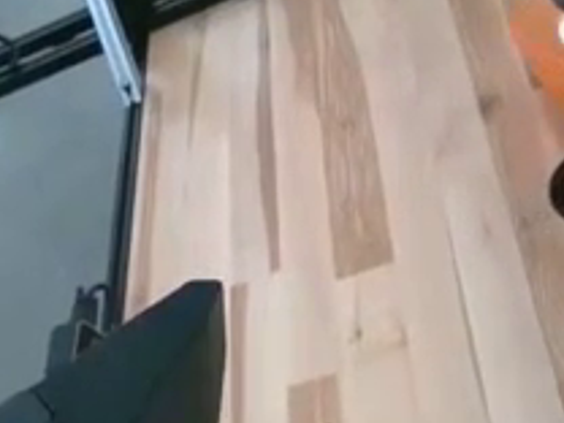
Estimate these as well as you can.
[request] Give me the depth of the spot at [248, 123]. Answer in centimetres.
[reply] 80.6cm
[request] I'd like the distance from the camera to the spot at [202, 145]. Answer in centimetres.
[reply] 81.8cm
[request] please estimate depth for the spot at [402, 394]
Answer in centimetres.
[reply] 56.8cm
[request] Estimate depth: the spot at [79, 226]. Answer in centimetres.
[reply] 227.0cm
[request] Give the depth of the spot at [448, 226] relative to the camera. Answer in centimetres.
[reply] 63.3cm
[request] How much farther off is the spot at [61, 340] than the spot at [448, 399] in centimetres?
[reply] 11.2cm
